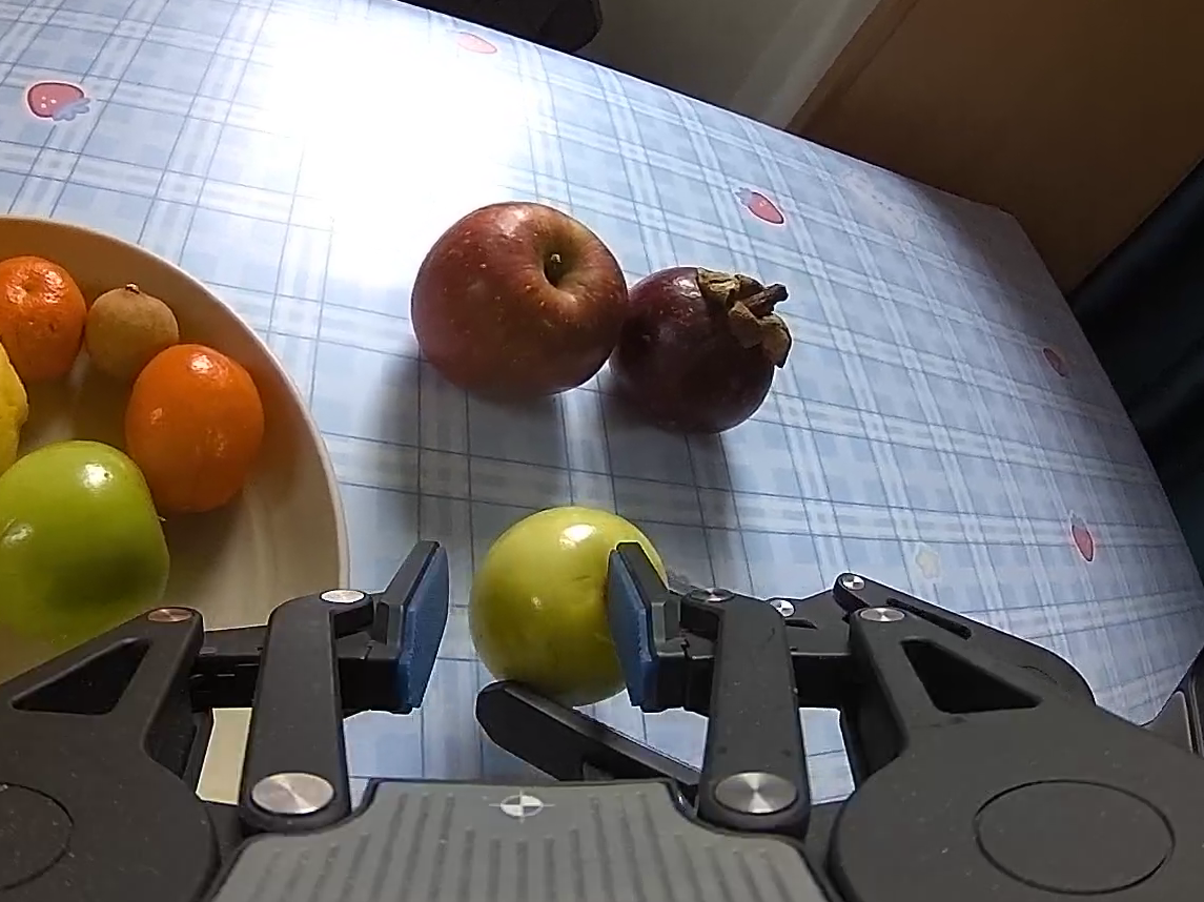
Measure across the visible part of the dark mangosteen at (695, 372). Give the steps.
Real span ≈ 5.7 cm
Edges: (680, 430), (723, 272)
Apparent span = sqrt((723 - 680)^2 + (430 - 272)^2) = 164 px
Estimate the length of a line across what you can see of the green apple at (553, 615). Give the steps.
Real span ≈ 4.2 cm
Edges: (527, 686), (595, 507)
Apparent span = sqrt((595 - 527)^2 + (686 - 507)^2) = 191 px
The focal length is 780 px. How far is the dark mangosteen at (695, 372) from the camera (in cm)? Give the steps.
Depth = focal length * real span / apparent span = 780 * 5.7 / 164 = 27.1 cm
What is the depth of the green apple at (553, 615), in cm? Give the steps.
Depth = focal length * real span / apparent span = 780 * 4.2 / 191 = 17.2 cm
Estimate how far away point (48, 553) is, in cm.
13.9
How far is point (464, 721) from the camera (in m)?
0.197
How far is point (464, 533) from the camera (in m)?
0.232
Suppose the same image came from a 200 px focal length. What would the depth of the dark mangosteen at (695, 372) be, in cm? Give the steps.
Depth = focal length * real span / apparent span = 200 * 5.7 / 164 = 7.0 cm
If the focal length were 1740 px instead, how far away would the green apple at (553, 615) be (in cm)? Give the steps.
Depth = focal length * real span / apparent span = 1740 * 4.2 / 191 = 38.3 cm
